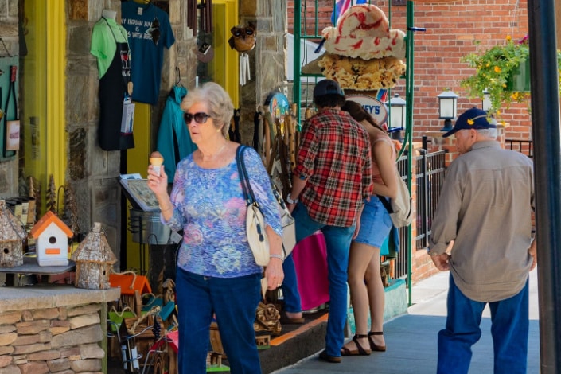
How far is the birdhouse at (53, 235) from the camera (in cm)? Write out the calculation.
Edges: (50, 210), (50, 266)
True span ~ 28.0 cm
Span in pixels = 266 - 210 = 56 px
Focal length ~ 1370 px
Distance = focal length * true span / span in pixels = 1370 * 28.0 / 56 = 685.0 cm
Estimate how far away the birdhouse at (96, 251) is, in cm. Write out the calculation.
Edges: (94, 222), (103, 289)
True span ~ 33.3 cm
Span in pixels = sqrt((103 - 94)**2 + (289 - 222)**2) = 68 px
Distance = focal length * true span / span in pixels = 1370 * 33.3 / 68 = 670.9 cm
